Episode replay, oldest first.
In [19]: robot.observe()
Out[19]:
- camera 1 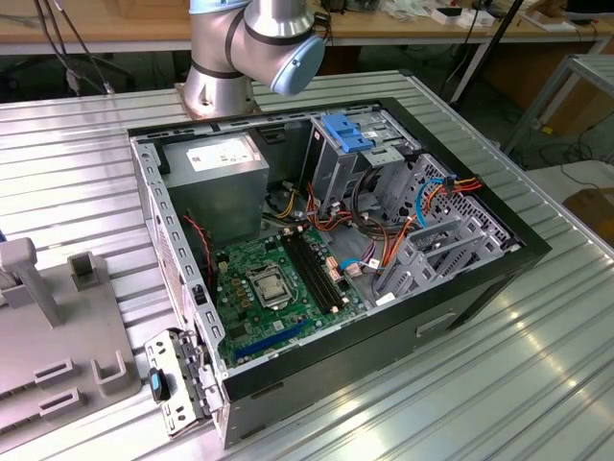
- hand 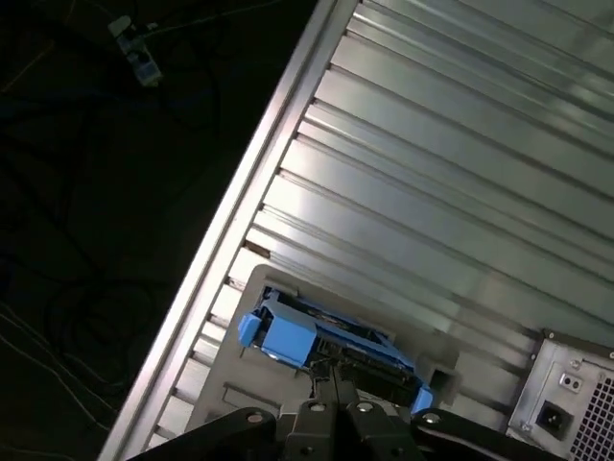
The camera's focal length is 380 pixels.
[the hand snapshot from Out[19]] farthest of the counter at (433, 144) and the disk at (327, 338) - the counter
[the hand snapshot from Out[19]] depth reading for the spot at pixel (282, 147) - 37.9cm
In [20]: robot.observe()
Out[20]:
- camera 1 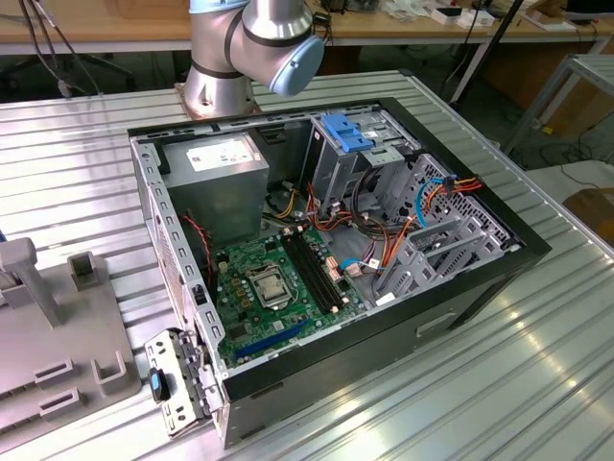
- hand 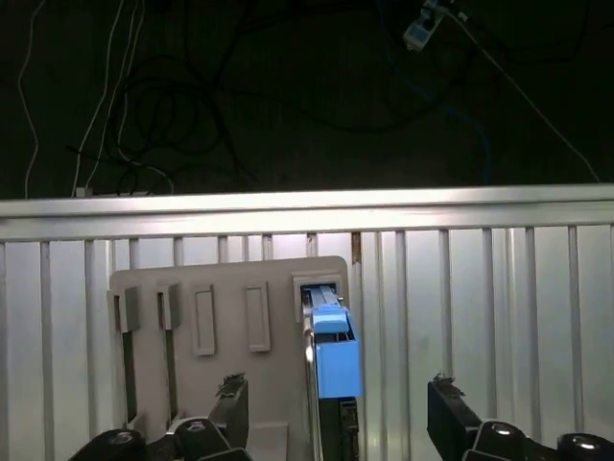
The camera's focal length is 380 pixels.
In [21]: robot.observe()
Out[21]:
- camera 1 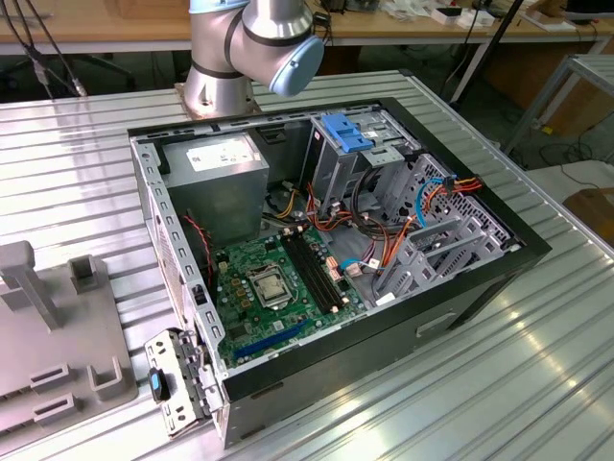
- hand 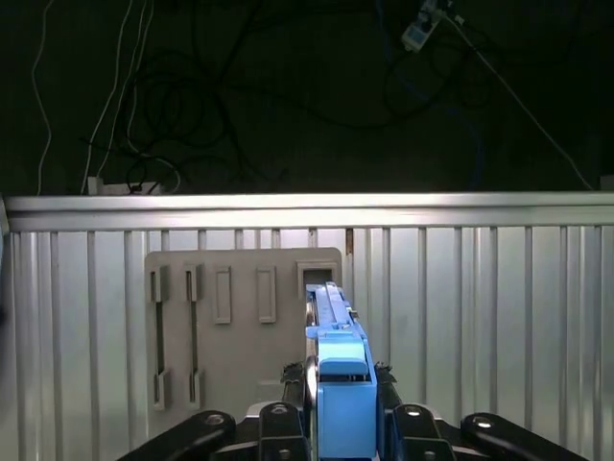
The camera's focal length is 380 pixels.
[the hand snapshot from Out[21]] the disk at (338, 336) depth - 15.3cm
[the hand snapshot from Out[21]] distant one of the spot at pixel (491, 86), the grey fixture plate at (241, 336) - the spot at pixel (491, 86)
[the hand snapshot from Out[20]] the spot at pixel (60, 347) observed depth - 33.4cm
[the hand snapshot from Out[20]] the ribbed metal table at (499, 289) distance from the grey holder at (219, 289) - 25.2cm
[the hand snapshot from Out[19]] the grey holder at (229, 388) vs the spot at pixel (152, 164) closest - the grey holder at (229, 388)
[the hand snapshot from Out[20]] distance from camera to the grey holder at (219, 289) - 32.9cm
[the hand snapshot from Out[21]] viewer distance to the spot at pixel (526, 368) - 42.0cm
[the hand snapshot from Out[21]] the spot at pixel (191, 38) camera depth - 122.1cm
